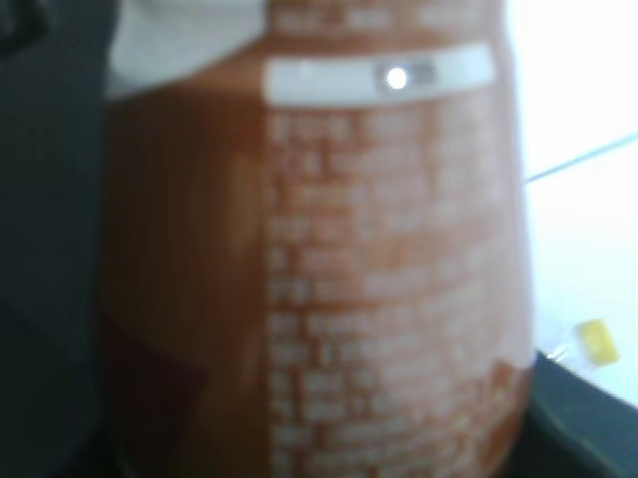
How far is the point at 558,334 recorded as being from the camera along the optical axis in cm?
36.2

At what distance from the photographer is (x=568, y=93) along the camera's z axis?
1.088 ft
